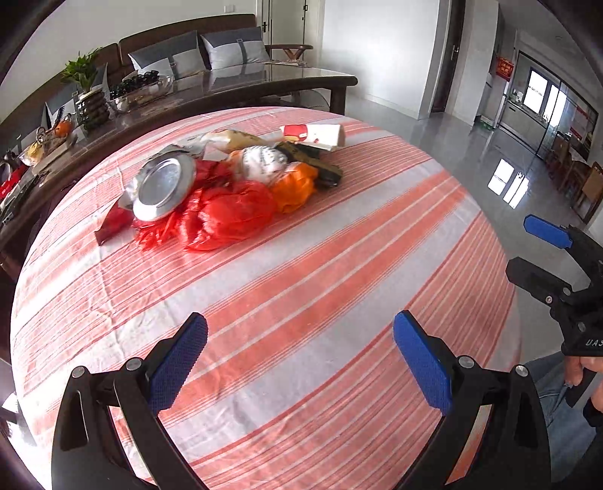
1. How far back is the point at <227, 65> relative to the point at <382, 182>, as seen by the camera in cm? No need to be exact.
113
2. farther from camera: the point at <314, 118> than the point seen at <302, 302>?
yes
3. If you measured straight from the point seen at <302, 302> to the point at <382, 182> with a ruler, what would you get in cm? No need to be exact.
17
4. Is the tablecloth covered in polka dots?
No, it has stripes.
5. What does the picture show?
Black robot grippers with blue pads face a striped cloth-covered table holding a pile of crumpled bags and other trash, in a room with a sofa and a dark table.
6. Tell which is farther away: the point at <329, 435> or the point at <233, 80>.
point at <233, 80>
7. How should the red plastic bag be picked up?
Pinch a bunched part of it gently and lift slowly so it doesn't tear or drag other items along.
